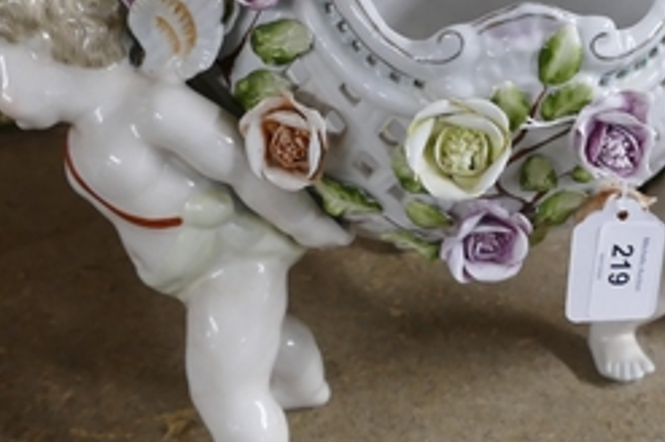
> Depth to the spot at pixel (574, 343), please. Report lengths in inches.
Around 28.1 inches.
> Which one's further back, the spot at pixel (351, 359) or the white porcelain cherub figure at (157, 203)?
It would be the spot at pixel (351, 359).
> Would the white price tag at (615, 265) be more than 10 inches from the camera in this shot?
yes
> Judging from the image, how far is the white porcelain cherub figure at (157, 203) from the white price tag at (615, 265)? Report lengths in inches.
I'd say 5.9 inches.
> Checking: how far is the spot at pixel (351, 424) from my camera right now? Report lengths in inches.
Depth: 26.1 inches.
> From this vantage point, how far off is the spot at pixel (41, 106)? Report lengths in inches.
The spot at pixel (41, 106) sits about 21.3 inches away.
